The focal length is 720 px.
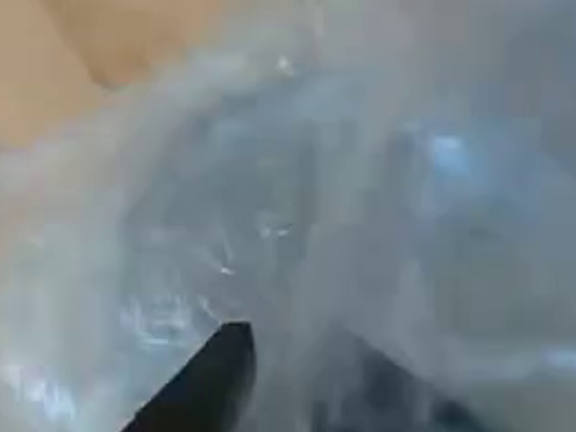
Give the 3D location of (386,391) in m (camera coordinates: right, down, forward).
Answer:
(0.011, 0.020, 0.082)

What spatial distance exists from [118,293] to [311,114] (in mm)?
87

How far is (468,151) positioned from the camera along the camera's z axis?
0.225 metres

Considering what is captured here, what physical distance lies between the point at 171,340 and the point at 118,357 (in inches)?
0.82

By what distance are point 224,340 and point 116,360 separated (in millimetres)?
158

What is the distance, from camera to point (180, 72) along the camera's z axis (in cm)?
23.5

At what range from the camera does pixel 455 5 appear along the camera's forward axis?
0.223 m

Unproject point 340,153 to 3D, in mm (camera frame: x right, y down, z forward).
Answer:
(16, -19, 229)

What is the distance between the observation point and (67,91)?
9.52 inches

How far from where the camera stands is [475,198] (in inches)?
8.89

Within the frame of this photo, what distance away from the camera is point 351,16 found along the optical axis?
0.746 feet

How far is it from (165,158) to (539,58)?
11.8cm

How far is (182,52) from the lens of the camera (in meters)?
0.235

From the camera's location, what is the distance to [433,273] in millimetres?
227

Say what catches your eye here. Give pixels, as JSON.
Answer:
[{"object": "bubble wrap", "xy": [286, 355]}]
